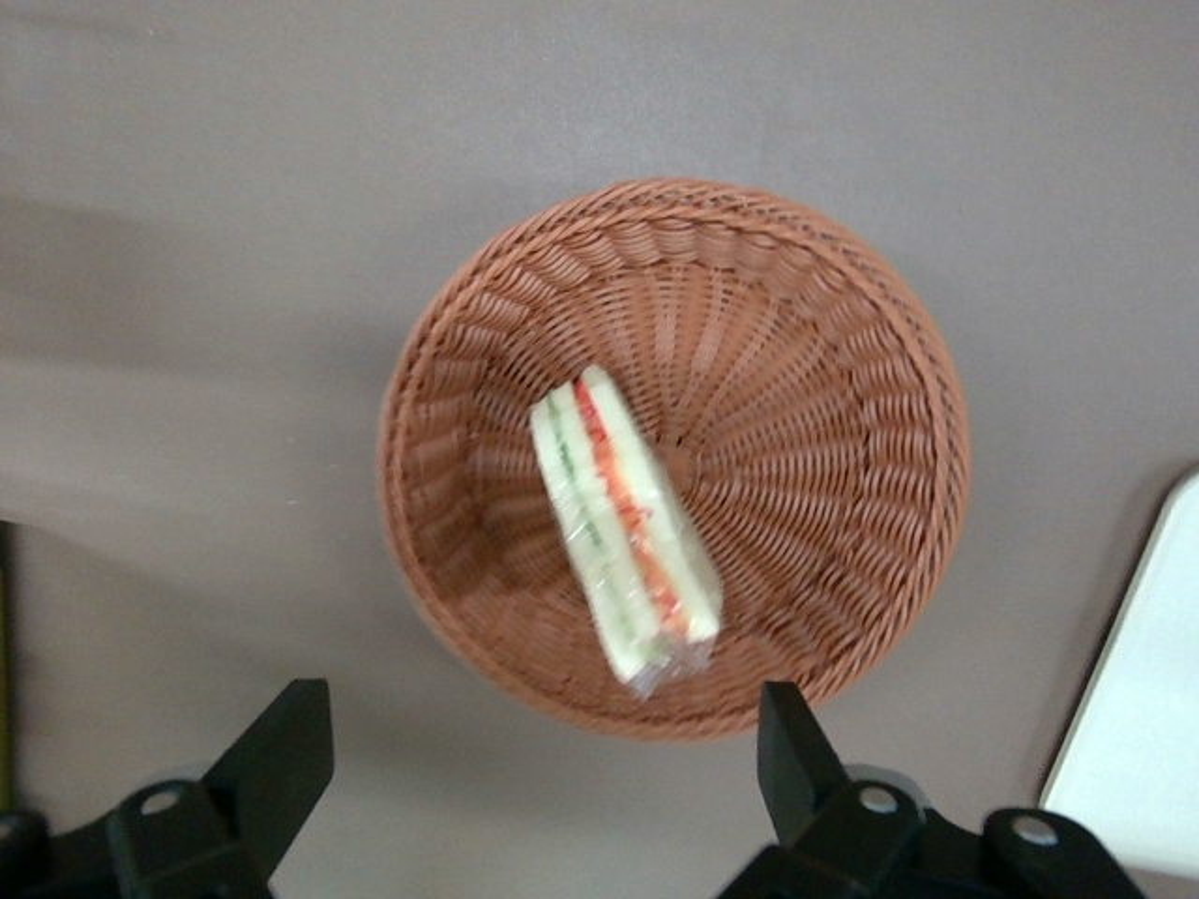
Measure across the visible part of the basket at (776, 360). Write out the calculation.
True size ≈ 28.9 cm
Opposite edges: (398, 557), (949, 359)
Size in the image = √((949 - 398)² + (557 - 359)²) = 585 px
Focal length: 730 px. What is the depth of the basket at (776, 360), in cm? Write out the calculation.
Distance from the camera = focal length · true size / size in the image = 730 · 28.9 / 585 = 36.1 cm
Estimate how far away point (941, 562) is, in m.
0.364
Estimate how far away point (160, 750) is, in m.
0.485
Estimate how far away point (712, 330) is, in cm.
38.0
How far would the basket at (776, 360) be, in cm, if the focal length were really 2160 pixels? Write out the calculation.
Distance from the camera = focal length · true size / size in the image = 2160 · 28.9 / 585 = 106.7 cm
